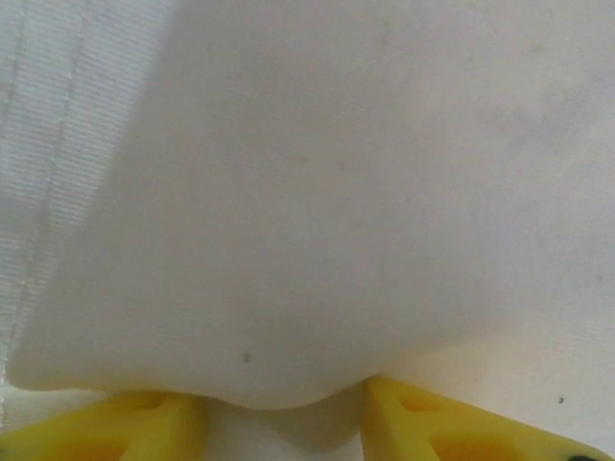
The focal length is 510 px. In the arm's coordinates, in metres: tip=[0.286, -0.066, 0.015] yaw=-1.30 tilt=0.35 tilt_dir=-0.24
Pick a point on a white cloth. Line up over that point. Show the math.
White cloth: at (400, 118)
Going straight down, the gripper lands at: (280, 407)
Offset right in the image: about 0.023 m
Offset up in the image: about 0.053 m
Image right, in the arm's axes = (cos(yaw), sin(yaw)) = (cos(-1.30), sin(-1.30)) = (0.267, -0.964)
Image up, in the arm's axes = (-sin(yaw), cos(yaw)) = (0.964, 0.267)
Move = offset right * image right + offset up * image up = 0.023 * (0.267, -0.964) + 0.053 * (0.964, 0.267) = (0.057, -0.008) m
Goal = tip + move = (0.286, -0.066) + (0.057, -0.008) = (0.343, -0.074) m
Distance to move = sqrt(0.057^2 + (-0.008)^2) = 0.058 m
Already lined up (within 0.02 m)? 0.058 >= 0.02, so no
